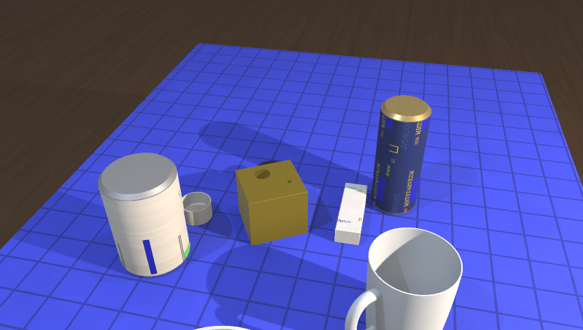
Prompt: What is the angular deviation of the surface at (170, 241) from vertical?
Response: 0 deg

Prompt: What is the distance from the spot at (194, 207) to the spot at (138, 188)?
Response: 0.142 meters

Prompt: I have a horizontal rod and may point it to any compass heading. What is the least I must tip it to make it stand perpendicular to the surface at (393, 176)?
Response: 0 deg

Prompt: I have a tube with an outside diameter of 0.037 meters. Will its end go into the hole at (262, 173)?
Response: no

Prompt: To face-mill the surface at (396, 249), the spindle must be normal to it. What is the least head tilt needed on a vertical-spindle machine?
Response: 88 deg

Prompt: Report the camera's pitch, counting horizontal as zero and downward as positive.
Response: 36 deg

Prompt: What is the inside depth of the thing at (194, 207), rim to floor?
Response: 0.016 meters

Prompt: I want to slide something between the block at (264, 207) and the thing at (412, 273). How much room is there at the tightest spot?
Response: 0.115 meters

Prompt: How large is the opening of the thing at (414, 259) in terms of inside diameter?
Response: 0.074 meters

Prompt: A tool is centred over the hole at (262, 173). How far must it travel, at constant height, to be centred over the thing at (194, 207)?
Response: 0.079 meters

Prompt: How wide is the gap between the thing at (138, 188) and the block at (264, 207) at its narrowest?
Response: 0.064 meters

